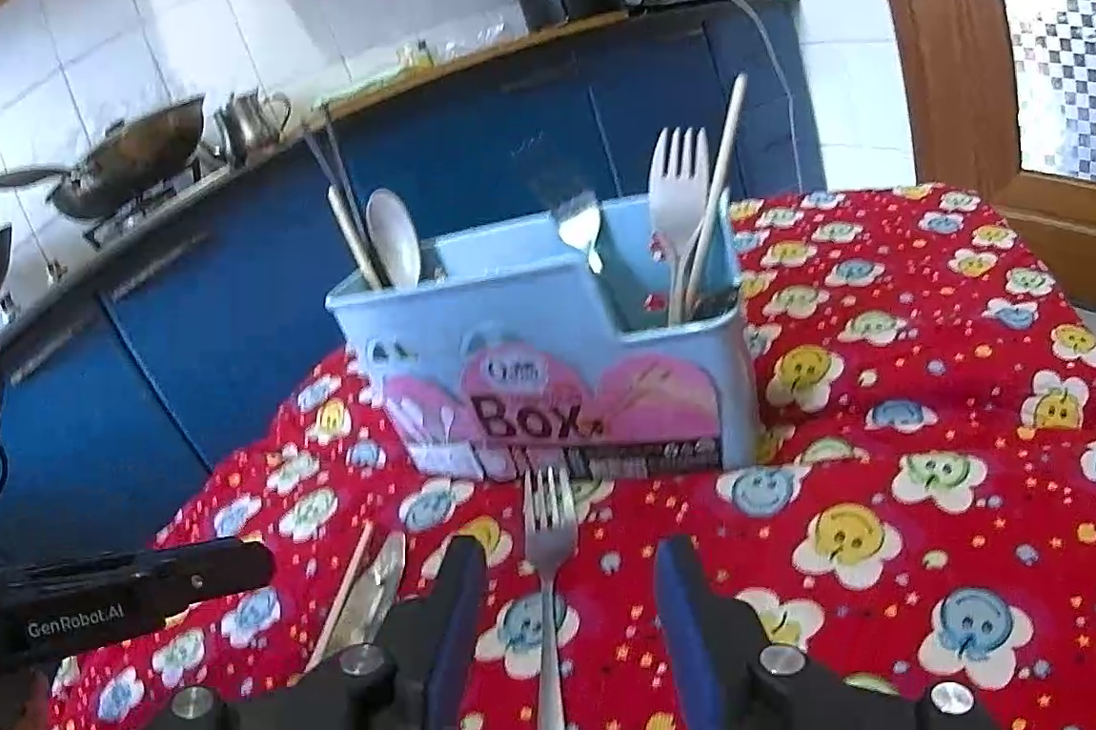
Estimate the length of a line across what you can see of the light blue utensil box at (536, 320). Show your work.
Actual size: about 12.0 cm
Edge pixels: (522, 218), (557, 462)
Size in the image = sqrt((557 - 522)^2 + (462 - 218)^2) = 246 px
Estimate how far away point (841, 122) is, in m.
1.337
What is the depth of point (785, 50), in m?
1.245
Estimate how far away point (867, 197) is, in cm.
43.8
